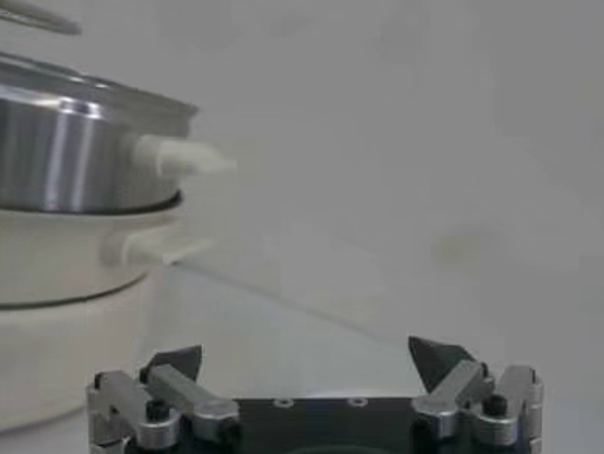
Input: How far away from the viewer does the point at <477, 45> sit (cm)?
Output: 58.0 cm
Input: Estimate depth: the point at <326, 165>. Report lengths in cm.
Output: 63.9 cm
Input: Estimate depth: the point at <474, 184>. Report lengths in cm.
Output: 60.5 cm
